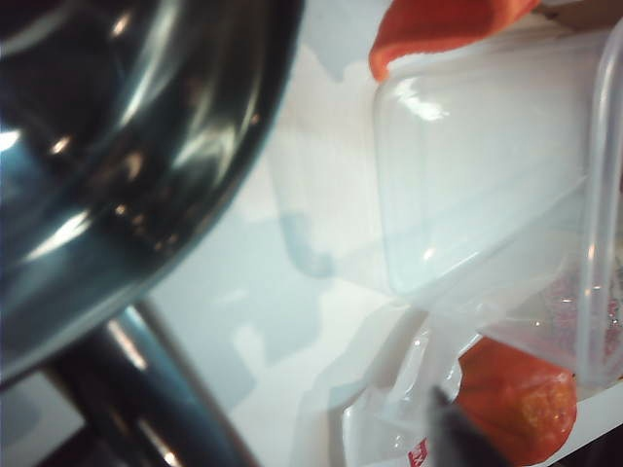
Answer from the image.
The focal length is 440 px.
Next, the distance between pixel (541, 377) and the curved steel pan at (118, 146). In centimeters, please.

Approx. 23.7 centimeters

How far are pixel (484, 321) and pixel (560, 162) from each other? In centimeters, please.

Approx. 16.9 centimeters

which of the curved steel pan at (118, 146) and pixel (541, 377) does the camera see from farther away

Pixel (541, 377)

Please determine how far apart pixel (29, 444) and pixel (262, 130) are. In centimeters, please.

Approx. 13.1 centimeters

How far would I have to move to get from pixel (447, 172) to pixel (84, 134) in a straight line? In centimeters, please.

Approx. 19.2 centimeters

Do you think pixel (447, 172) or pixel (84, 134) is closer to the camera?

Pixel (84, 134)

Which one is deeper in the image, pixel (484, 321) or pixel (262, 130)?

Pixel (484, 321)

